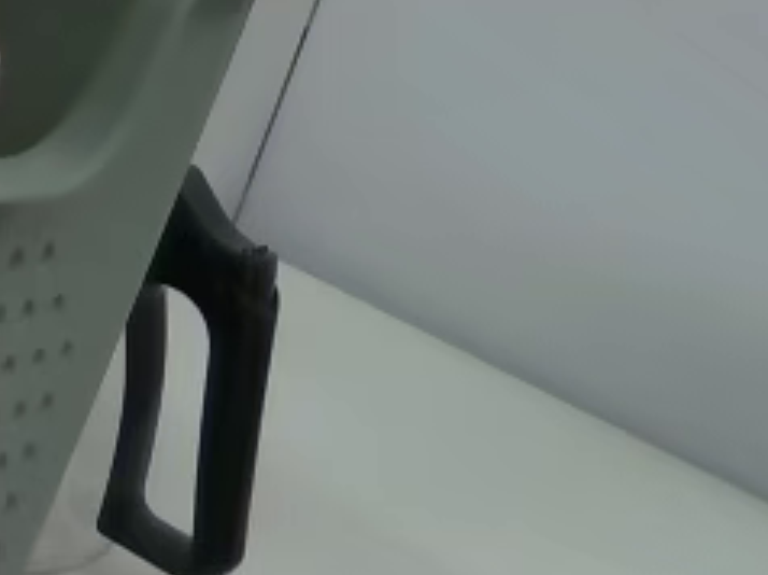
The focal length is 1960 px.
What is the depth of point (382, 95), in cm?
98.8
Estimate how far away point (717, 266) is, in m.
0.933
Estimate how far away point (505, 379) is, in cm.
95.1
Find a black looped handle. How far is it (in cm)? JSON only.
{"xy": [208, 260], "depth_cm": 50.2}
